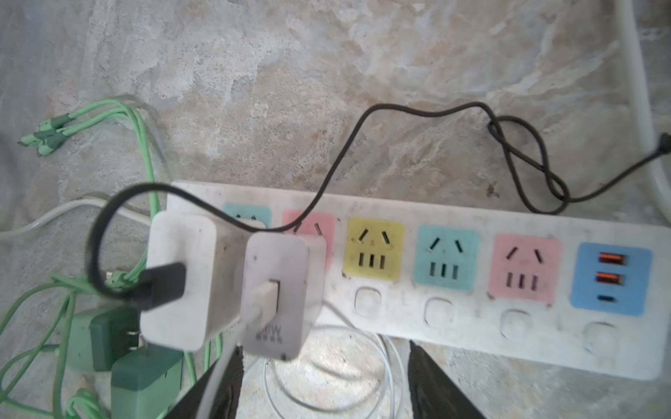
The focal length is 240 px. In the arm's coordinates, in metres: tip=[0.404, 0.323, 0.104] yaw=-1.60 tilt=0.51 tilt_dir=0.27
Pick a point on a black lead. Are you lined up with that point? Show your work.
Black lead: at (162, 285)
Going straight down, the gripper lands at: (335, 311)
Offset right in the image ~ -0.059 m
Offset up in the image ~ 0.030 m
Image right, in the arm's axes = (cos(yaw), sin(yaw)) = (cos(-1.60), sin(-1.60)) = (-0.029, -1.000)
Image up, in the arm's axes = (-sin(yaw), cos(yaw)) = (1.000, -0.029)
Move = offset right * image right + offset up * image up = -0.059 * (-0.029, -1.000) + 0.030 * (1.000, -0.029) = (0.032, 0.058) m
New position = tip + move = (0.404, 0.323) + (0.032, 0.058) = (0.436, 0.381) m
Length of the move = sqrt(0.032**2 + 0.058**2) = 0.066 m
Lined up (within 0.02 m)? 0.066 >= 0.02, so no
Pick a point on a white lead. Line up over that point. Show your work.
White lead: at (264, 302)
Going straight down, the gripper lands at: (335, 311)
Offset right in the image ~ -0.022 m
Offset up in the image ~ 0.022 m
Image right, in the arm's axes = (cos(yaw), sin(yaw)) = (cos(-1.60), sin(-1.60)) = (-0.029, -1.000)
Image up, in the arm's axes = (-sin(yaw), cos(yaw)) = (1.000, -0.029)
Move = offset right * image right + offset up * image up = -0.022 * (-0.029, -1.000) + 0.022 * (1.000, -0.029) = (0.023, 0.021) m
New position = tip + move = (0.404, 0.323) + (0.023, 0.021) = (0.427, 0.344) m
Length of the move = sqrt(0.023**2 + 0.021**2) = 0.031 m
Lined up to begin with (within 0.02 m)? 0.031 >= 0.02, so no
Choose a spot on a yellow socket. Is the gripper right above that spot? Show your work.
Yellow socket: at (374, 250)
Going straight down, the gripper lands at: (335, 311)
Offset right in the image ~ 0.025 m
Offset up in the image ~ 0.037 m
Image right, in the arm's axes = (cos(yaw), sin(yaw)) = (cos(-1.60), sin(-1.60)) = (-0.029, -1.000)
Image up, in the arm's axes = (-sin(yaw), cos(yaw)) = (1.000, -0.029)
Move = offset right * image right + offset up * image up = 0.025 * (-0.029, -1.000) + 0.037 * (1.000, -0.029) = (0.036, -0.026) m
New position = tip + move = (0.404, 0.323) + (0.036, -0.026) = (0.440, 0.297) m
Length of the move = sqrt(0.036**2 + (-0.026)**2) = 0.044 m
Lined up (within 0.02 m)? 0.044 >= 0.02, so no
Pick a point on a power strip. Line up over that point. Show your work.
Power strip: at (556, 340)
Going straight down, the gripper lands at: (335, 311)
Offset right in the image ~ 0.125 m
Offset up in the image ~ -0.010 m
Image right, in the arm's axes = (cos(yaw), sin(yaw)) = (cos(-1.60), sin(-1.60)) = (-0.029, -1.000)
Image up, in the arm's axes = (-sin(yaw), cos(yaw)) = (1.000, -0.029)
Move = offset right * image right + offset up * image up = 0.125 * (-0.029, -1.000) + (-0.010) * (1.000, -0.029) = (-0.014, -0.125) m
New position = tip + move = (0.404, 0.323) + (-0.014, -0.125) = (0.390, 0.198) m
Length of the move = sqrt((-0.014)**2 + (-0.125)**2) = 0.126 m
Lined up to begin with (within 0.02 m)? 0.126 >= 0.02, so no
